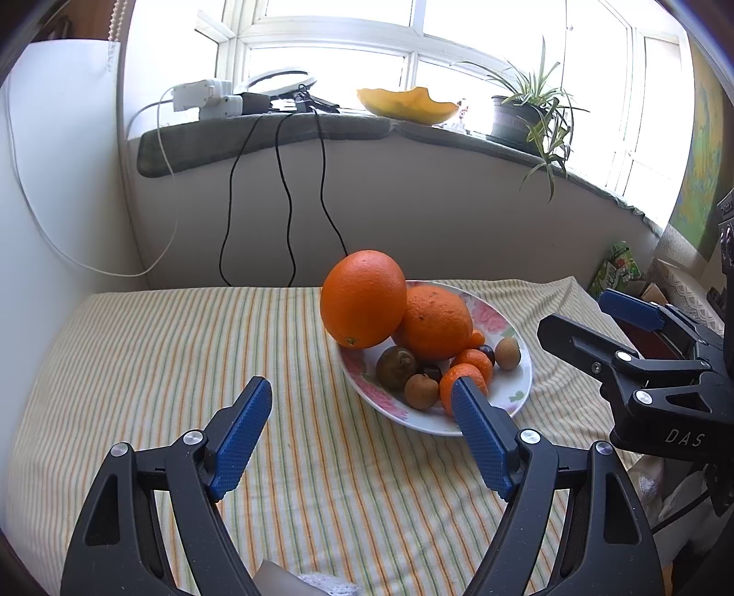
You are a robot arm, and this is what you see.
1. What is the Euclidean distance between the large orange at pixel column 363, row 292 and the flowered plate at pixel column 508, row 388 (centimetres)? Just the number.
14.7
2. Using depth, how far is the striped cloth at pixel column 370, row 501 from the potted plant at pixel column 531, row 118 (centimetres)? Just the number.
58.8
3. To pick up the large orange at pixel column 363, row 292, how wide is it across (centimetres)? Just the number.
6.0
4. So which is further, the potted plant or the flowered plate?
potted plant
